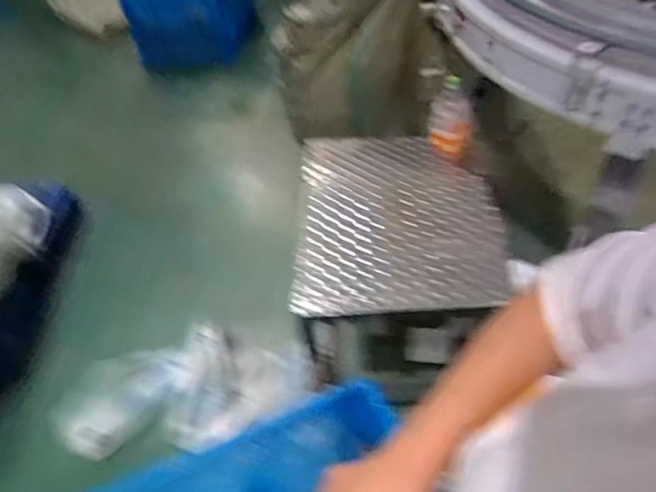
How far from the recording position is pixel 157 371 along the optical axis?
158.2cm

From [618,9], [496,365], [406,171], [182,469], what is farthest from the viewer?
[406,171]

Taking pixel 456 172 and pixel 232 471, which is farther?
pixel 456 172

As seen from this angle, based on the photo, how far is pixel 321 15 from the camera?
175.9 cm

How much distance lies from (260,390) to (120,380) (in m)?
0.40

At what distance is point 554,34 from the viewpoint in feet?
3.99

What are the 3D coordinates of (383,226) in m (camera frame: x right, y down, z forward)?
(0.147, -0.050, 1.338)

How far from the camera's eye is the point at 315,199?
56.28 inches

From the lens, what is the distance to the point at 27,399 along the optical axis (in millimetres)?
1546

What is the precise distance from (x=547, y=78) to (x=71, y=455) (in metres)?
1.59

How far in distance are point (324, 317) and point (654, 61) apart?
90.6cm

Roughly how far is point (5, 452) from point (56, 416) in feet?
0.52

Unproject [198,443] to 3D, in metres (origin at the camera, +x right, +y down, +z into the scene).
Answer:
(-0.360, 0.554, 1.438)

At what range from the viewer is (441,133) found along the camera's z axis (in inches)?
59.68

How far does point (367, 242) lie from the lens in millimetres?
1298

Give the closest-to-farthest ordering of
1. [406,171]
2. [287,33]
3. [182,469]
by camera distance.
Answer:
1. [182,469]
2. [406,171]
3. [287,33]

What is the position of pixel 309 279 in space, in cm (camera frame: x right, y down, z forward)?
(-4.1, 8.0, 120.4)

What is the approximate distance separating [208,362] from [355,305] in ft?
2.13

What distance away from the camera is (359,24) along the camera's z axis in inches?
72.99

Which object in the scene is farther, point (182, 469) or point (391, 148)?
point (391, 148)

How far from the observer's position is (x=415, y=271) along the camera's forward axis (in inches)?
47.96

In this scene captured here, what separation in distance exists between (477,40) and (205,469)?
48.85 inches
